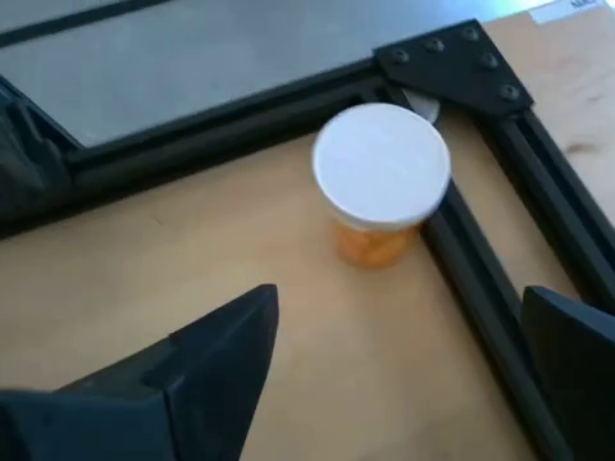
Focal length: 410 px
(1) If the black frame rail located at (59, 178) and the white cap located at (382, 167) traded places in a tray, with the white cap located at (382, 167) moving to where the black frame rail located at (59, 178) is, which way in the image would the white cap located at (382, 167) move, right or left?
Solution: left
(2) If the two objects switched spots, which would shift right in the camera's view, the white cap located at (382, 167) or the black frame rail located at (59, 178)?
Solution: the black frame rail
